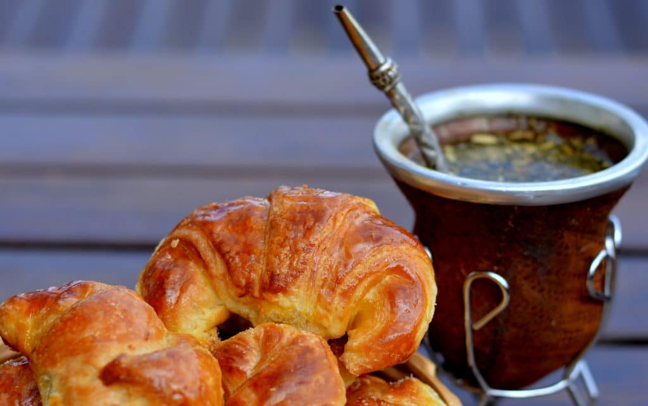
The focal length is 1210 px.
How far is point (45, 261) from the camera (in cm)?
54.2
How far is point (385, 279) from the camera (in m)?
0.365
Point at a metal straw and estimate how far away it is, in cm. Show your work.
Position in the image: (393, 88)
Endpoints: (338, 4), (447, 171)
Span in the image = √((447 - 338)² + (171 - 4)²) = 199 px
Physical span ≈ 7.1 cm
Depth = focal length · physical span / span in the image = 1210 · 7.1 / 199 = 43.2 cm
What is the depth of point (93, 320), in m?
0.330
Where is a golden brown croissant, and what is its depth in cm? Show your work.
Position in the image: (298, 272)
Endpoints: (153, 256), (435, 290)
Span in the image = √((435 - 153)² + (290 - 256)²) = 284 px
Physical span ≈ 8.6 cm
Depth = focal length · physical span / span in the image = 1210 · 8.6 / 284 = 36.6 cm
